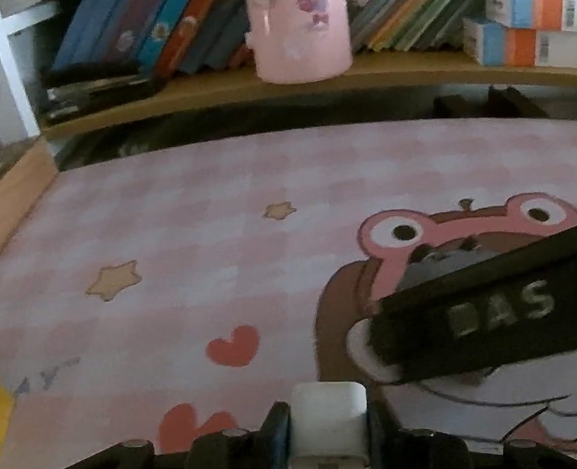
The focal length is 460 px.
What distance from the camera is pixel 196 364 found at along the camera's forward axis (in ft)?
0.651

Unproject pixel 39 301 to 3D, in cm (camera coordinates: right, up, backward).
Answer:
(-15.8, -3.7, -25.8)

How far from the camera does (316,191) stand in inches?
11.93

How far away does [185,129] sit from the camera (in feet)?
1.534

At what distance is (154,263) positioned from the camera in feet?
0.878

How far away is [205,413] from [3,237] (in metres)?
0.260

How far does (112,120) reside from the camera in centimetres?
42.5

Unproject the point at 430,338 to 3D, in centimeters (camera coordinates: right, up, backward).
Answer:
(2.7, -1.9, -8.2)

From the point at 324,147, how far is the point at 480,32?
0.631ft

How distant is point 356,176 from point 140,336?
0.178 metres

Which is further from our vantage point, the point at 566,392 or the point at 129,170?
the point at 129,170

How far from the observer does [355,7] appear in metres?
0.423

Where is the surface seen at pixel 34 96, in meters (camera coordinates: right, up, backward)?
(-0.265, 0.151, -0.414)

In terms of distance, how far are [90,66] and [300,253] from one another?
347 mm

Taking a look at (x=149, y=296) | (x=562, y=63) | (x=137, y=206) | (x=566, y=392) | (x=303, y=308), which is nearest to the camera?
(x=566, y=392)

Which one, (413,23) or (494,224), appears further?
(413,23)

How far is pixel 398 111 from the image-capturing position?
480 millimetres

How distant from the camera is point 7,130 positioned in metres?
0.401

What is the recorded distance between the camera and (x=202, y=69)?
18.35 inches

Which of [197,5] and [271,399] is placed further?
[197,5]

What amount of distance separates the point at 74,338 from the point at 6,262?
5.30 inches

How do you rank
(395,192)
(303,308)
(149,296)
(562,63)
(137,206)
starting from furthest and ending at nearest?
(562,63) → (137,206) → (395,192) → (149,296) → (303,308)

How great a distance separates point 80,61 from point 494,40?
422 millimetres
